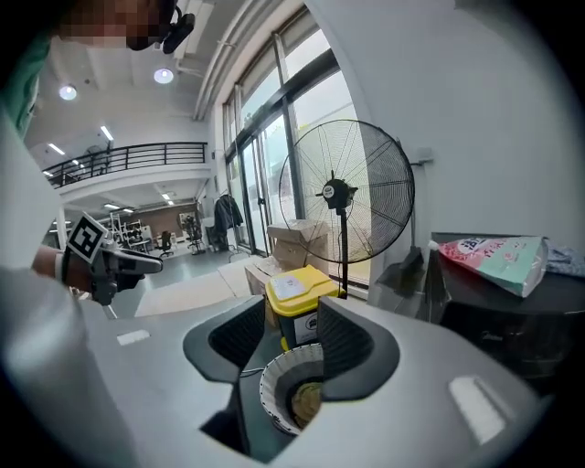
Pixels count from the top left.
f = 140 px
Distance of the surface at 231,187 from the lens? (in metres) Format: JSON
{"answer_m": 3.60}
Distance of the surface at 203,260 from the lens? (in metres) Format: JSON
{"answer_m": 3.11}
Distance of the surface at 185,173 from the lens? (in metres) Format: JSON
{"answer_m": 3.67}
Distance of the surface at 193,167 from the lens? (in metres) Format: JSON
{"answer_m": 3.78}
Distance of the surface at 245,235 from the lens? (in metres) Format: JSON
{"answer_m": 3.66}
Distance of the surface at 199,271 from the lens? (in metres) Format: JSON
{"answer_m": 2.46}
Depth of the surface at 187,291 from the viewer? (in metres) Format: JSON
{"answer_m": 1.74}
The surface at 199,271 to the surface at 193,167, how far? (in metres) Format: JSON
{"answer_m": 3.40}
